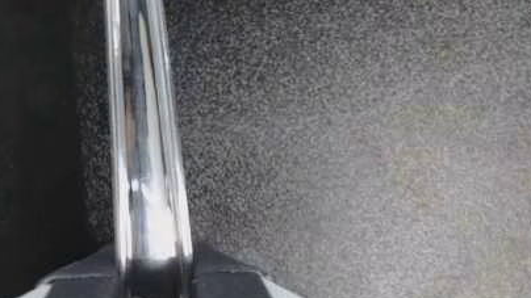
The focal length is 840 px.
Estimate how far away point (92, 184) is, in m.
0.172
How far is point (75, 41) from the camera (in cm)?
16.8
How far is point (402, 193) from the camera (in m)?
0.179
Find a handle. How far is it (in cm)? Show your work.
Pixel: (139, 139)
Edge pixels: (114, 192), (186, 189)
Apparent span = √((186 − 114)² + (192 − 189)²) = 72 px
Real span ≈ 1.1 cm
Distance from the camera = focal length × real span / apparent span = 840 × 1.1 / 72 = 12.8 cm
